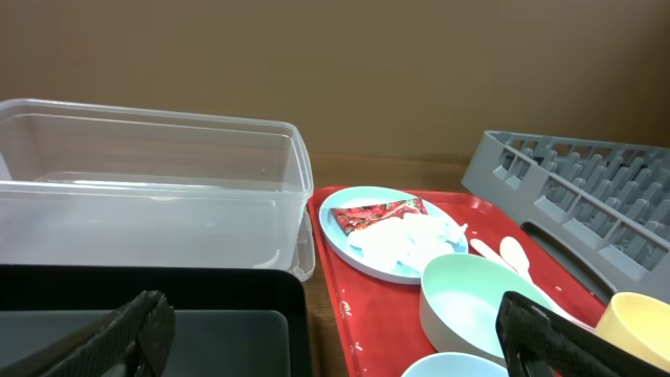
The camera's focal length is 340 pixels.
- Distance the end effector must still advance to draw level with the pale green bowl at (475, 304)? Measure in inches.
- about 7.1 inches
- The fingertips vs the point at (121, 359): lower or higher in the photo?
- higher
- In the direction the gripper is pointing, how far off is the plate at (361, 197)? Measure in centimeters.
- about 35.1 centimeters
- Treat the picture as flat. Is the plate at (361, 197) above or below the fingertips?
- above
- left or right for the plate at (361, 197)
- right
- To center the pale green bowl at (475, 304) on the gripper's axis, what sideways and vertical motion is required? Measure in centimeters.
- right by 13.9 centimeters / down by 17.7 centimeters
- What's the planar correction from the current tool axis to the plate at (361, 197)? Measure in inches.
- right by 1.4 inches / down by 5.8 inches
